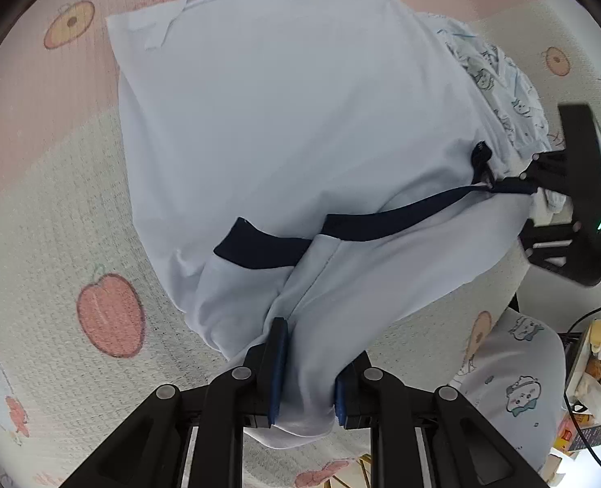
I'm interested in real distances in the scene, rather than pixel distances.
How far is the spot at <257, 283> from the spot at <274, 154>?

Estimated: 8.8 cm.

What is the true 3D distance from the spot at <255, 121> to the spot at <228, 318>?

They're about 13.2 cm apart.

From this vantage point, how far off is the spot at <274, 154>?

I'd say 16.4 cm.

